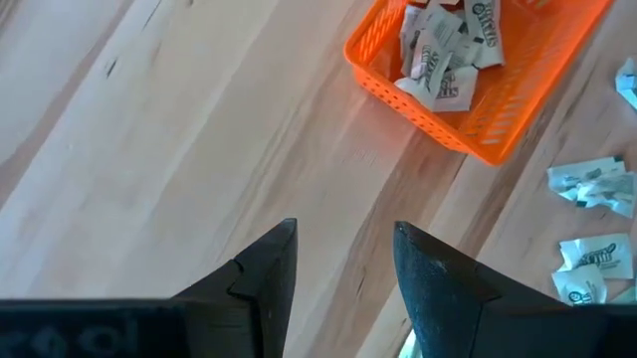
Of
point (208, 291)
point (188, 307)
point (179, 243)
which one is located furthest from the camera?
point (179, 243)

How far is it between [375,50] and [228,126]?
122 mm

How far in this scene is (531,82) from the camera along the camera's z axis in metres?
0.206

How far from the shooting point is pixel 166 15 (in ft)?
0.760

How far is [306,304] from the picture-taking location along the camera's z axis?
234 millimetres

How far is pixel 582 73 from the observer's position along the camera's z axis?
0.827 feet

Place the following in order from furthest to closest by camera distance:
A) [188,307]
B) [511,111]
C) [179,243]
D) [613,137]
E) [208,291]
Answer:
1. [613,137]
2. [179,243]
3. [511,111]
4. [208,291]
5. [188,307]

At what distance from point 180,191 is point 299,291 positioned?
0.112 metres

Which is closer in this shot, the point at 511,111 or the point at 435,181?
the point at 511,111

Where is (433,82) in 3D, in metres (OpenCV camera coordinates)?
(0.075, -0.067, 0.214)

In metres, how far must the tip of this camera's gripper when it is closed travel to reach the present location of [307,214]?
0.128

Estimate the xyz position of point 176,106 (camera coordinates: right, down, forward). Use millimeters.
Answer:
(-104, -54, 231)

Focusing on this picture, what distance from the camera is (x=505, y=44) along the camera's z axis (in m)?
0.245

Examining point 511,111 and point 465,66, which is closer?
point 511,111

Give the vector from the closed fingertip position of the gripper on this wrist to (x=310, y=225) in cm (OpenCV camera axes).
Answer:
(-1.8, 1.2, 12.6)

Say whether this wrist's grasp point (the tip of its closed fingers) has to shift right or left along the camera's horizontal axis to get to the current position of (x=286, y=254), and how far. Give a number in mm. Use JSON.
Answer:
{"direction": "left", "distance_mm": 19}

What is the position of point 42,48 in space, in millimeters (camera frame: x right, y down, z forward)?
(-196, -95, 225)

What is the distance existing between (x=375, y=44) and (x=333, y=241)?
0.146 metres

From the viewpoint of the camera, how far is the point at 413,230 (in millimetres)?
97

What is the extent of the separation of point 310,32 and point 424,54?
85mm

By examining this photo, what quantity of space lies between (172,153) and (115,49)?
85 millimetres

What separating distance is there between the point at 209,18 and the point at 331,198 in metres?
0.159

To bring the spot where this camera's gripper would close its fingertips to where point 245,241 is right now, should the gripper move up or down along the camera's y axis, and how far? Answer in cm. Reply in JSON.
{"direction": "down", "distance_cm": 2.3}

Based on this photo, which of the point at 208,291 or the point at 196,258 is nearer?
the point at 208,291

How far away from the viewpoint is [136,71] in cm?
22.9

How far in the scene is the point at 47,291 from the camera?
221 millimetres

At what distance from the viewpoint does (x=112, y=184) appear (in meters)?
0.226
